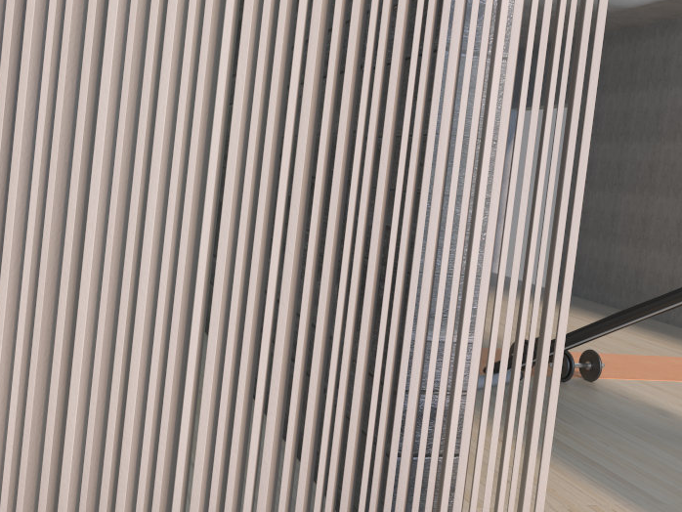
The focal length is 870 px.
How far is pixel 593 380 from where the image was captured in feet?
15.3

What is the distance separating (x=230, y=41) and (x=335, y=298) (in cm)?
137

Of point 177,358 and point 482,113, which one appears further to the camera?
point 482,113

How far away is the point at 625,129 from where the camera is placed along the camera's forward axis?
835cm

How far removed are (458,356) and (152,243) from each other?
0.59m

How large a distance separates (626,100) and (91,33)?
7.82 meters

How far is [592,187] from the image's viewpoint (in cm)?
883

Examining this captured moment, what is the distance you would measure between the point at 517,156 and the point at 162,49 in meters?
0.66

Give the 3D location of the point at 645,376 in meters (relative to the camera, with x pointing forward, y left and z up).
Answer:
(5.00, -1.77, -0.70)

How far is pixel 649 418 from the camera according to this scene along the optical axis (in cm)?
400

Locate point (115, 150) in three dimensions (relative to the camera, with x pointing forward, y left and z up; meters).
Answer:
(1.38, 0.35, 0.17)

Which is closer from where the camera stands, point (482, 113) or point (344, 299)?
point (344, 299)

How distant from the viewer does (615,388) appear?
4.60 metres

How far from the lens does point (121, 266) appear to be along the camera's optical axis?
1.43m

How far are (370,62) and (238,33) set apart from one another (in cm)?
343

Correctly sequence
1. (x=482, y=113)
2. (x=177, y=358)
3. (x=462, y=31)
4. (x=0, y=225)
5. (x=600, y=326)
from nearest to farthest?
(x=0, y=225)
(x=177, y=358)
(x=462, y=31)
(x=482, y=113)
(x=600, y=326)

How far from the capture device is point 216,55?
1.44m

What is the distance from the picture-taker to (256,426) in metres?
1.50

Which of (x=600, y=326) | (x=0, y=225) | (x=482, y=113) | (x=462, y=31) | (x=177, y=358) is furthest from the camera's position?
(x=600, y=326)

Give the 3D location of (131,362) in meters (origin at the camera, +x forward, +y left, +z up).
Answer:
(1.43, 0.34, -0.17)

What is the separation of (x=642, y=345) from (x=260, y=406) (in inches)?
206

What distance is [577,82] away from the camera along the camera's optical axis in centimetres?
160

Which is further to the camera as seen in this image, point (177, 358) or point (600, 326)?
point (600, 326)
